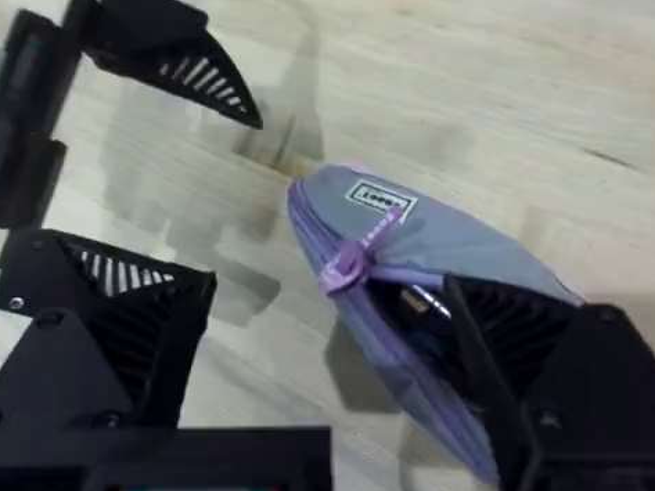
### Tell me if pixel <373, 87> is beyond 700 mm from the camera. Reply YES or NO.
NO.

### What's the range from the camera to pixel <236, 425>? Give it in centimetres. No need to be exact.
It's about 37 cm away.

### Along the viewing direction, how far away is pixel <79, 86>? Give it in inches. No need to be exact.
Depth: 19 in.

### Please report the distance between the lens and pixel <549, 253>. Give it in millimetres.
315 mm, roughly.

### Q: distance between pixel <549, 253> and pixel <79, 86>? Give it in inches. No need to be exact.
Straight line: 17 in.

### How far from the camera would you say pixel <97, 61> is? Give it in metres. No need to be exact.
The camera is 0.27 m from pixel <97, 61>.

